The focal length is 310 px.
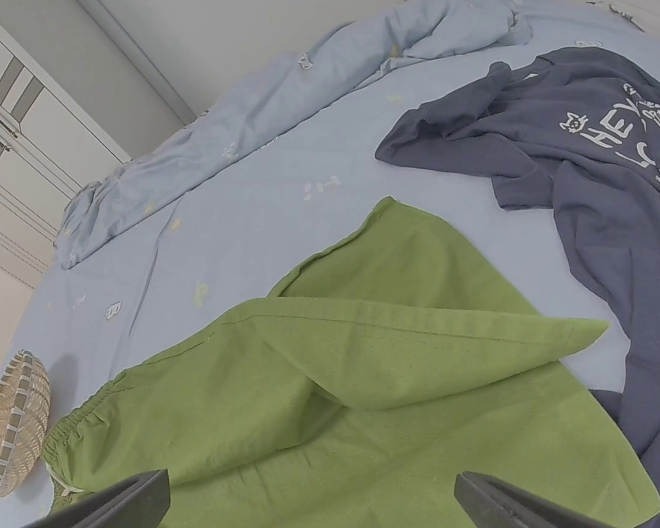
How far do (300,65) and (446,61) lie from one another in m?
0.274

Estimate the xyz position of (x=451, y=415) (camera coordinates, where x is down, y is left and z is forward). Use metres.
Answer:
(0.089, -0.076, 0.171)

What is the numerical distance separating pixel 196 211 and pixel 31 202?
4.619 feet

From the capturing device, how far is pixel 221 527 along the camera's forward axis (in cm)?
16.7

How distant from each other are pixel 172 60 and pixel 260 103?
1122 mm

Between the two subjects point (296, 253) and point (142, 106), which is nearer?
point (296, 253)

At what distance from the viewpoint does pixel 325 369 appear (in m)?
0.176

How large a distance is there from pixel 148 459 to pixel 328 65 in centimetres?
66.2

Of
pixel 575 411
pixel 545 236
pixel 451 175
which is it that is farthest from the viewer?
pixel 451 175

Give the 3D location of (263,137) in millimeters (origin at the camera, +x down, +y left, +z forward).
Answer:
(-240, 120, 574)

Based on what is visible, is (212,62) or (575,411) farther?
(212,62)

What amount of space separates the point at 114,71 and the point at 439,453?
1.693 metres

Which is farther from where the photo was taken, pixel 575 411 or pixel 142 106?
pixel 142 106

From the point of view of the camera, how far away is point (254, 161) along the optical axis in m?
0.547

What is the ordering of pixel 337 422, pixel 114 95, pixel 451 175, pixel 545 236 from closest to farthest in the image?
pixel 337 422 → pixel 545 236 → pixel 451 175 → pixel 114 95

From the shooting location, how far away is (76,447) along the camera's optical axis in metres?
0.219

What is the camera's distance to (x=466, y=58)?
0.495 meters

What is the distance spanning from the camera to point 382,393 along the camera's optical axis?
16.7 centimetres

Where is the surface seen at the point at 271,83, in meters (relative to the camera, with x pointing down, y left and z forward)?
(-0.381, 0.114, 0.620)

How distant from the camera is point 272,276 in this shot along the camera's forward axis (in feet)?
1.069

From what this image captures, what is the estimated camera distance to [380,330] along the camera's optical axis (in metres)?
0.175

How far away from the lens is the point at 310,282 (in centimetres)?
28.1

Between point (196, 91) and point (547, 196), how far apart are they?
163.6 cm
